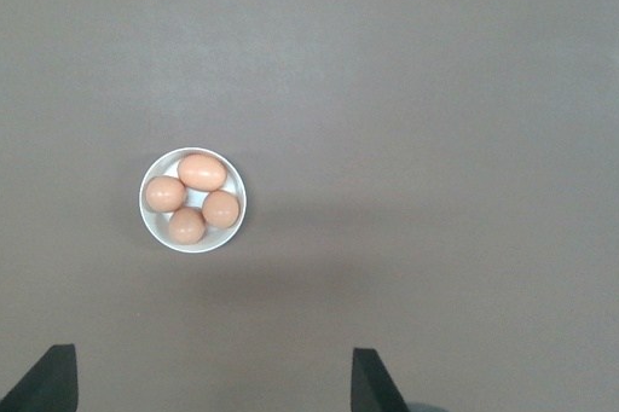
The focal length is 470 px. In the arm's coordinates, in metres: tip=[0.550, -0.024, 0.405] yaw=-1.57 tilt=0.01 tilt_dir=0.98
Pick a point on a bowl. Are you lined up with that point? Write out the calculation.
Bowl: pixel (156, 222)
Spot straight below the gripper: (240, 206)
Gap right in the picture: about -0.097 m
Gap up in the picture: about -0.019 m
Picture right, in the arm's axes = (cos(yaw), sin(yaw)) = (cos(-1.57), sin(-1.57)) = (0.001, -1.000)
Picture up, in the arm's axes = (-sin(yaw), cos(yaw)) = (1.000, 0.001)
Move = gap right * picture right + gap up * picture up = -0.097 * (0.001, -1.000) + (-0.019) * (1.000, 0.001) = (-0.019, 0.097) m
New position = tip + move = (0.550, -0.024) + (-0.019, 0.097) = (0.531, 0.073) m
Length of the move = sqrt((-0.019)^2 + 0.097^2) = 0.099 m
Lined up (within 0.02 m)? 0.099 >= 0.02, so no
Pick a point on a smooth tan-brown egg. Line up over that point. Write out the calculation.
Smooth tan-brown egg: pixel (186, 224)
Spot straight below the gripper: (240, 206)
Gap right in the picture: about -0.061 m
Gap up in the picture: about -0.019 m
Picture right, in the arm's axes = (cos(yaw), sin(yaw)) = (cos(-1.57), sin(-1.57)) = (0.001, -1.000)
Picture up, in the arm's axes = (-sin(yaw), cos(yaw)) = (1.000, 0.001)
Move = gap right * picture right + gap up * picture up = -0.061 * (0.001, -1.000) + (-0.019) * (1.000, 0.001) = (-0.019, 0.061) m
New position = tip + move = (0.550, -0.024) + (-0.019, 0.061) = (0.531, 0.037) m
Length of the move = sqrt((-0.019)^2 + 0.061^2) = 0.064 m
Lined up to begin with (within 0.02 m)? 0.064 >= 0.02, so no
